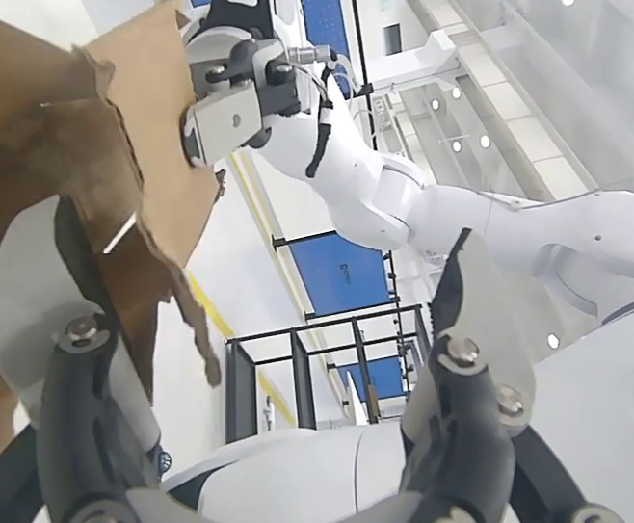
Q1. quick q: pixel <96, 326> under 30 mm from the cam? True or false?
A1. false

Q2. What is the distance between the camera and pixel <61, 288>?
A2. 86 mm

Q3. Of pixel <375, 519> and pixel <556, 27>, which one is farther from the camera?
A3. pixel <556, 27>

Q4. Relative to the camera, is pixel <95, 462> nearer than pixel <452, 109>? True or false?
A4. true

